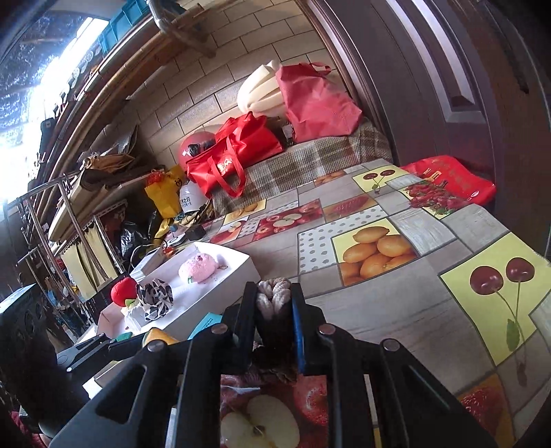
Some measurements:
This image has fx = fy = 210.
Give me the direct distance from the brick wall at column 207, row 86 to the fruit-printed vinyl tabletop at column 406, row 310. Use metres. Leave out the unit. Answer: 1.310
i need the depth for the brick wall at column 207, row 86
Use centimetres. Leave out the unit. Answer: 95.8
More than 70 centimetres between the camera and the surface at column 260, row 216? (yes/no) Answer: no
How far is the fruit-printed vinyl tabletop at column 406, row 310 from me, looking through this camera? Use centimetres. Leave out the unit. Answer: 15.8
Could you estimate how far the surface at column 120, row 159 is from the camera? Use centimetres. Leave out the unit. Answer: 94.4
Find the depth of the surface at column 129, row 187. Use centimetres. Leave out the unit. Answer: 95.0
